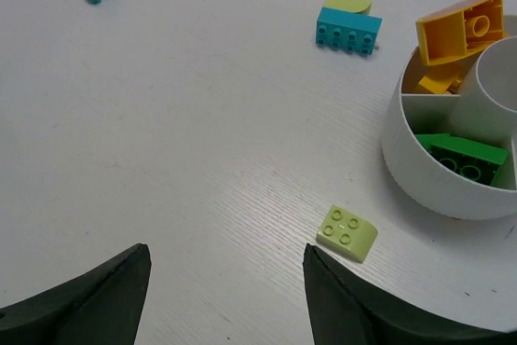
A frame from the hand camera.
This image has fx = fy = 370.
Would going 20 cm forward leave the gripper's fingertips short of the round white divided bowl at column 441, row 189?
no

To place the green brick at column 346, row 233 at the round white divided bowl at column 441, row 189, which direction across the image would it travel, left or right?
right

